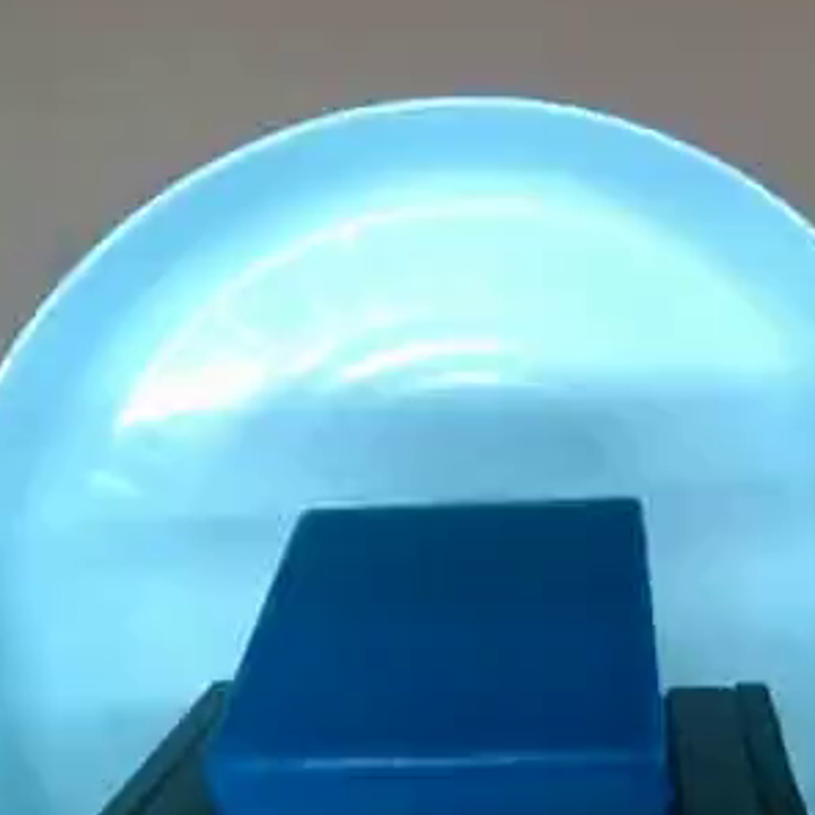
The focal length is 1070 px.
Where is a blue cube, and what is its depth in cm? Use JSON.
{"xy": [447, 714], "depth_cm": 11.5}
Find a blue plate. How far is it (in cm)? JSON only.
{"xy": [458, 273], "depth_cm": 20.5}
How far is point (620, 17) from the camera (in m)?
0.21
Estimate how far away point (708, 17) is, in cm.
21.8
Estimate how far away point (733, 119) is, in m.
0.22
